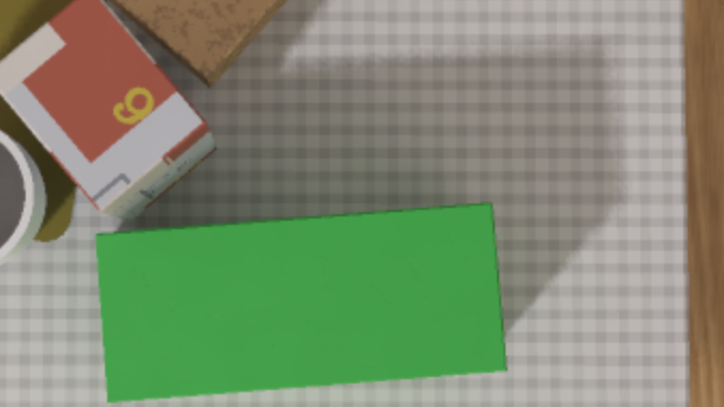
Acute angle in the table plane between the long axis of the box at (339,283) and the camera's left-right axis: 5 deg
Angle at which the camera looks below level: 87 deg
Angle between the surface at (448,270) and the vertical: 90 deg
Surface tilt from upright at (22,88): 90 deg
